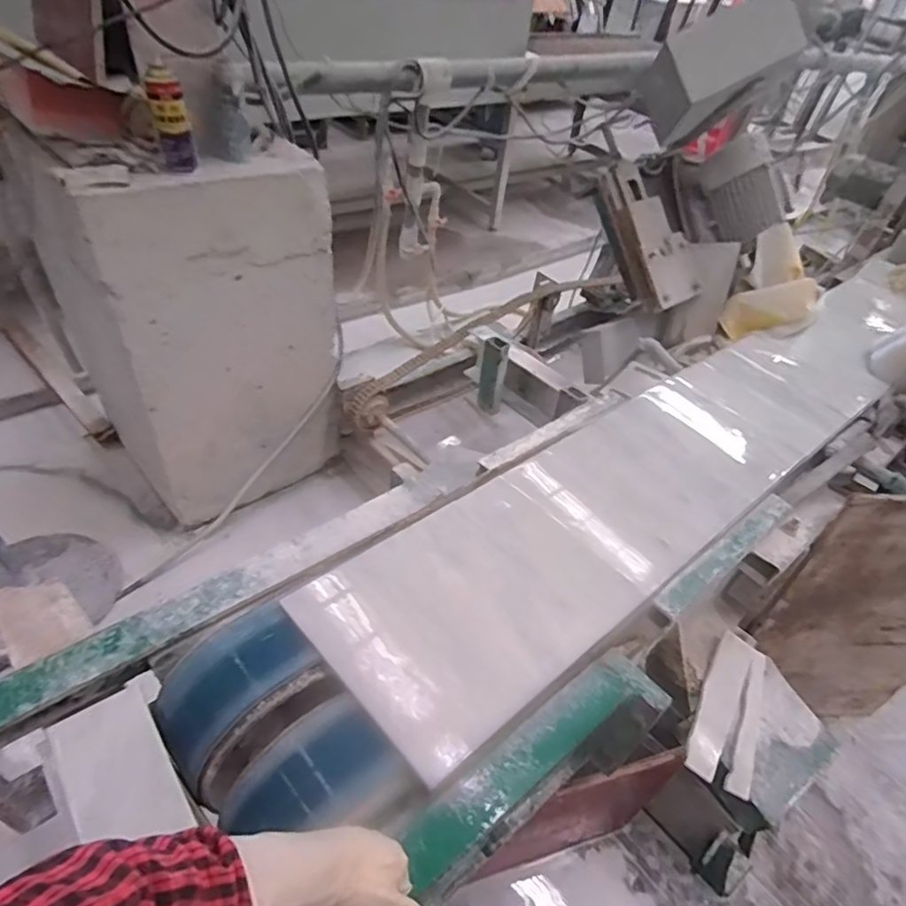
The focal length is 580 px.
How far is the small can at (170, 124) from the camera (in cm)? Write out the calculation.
Edges: (154, 62), (186, 173)
Physical size ≈ 22.7 cm
Size in pixels = sqrt((186 - 154)^2 + (173 - 62)^2) = 116 px
Distance = focal length * physical size / size in pixels = 580 * 22.7 / 116 = 113.5 cm
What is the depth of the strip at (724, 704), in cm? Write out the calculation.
Edges: (731, 631), (712, 782)
Physical size ≈ 29.7 cm
Size in pixels = sqrt((731 - 712)^2 + (782 - 631)^2) = 152 px
Distance = focal length * physical size / size in pixels = 580 * 29.7 / 152 = 113.3 cm
